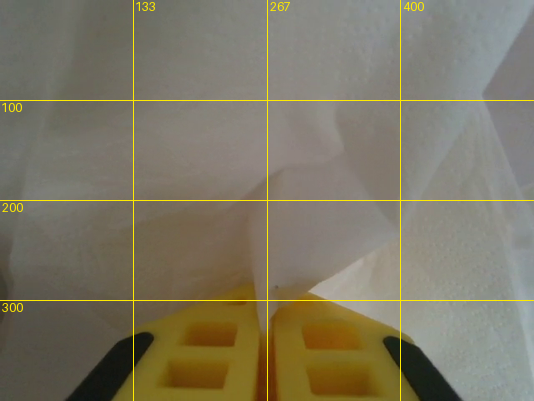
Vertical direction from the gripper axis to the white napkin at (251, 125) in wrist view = up
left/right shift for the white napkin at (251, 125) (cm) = 0.4 left
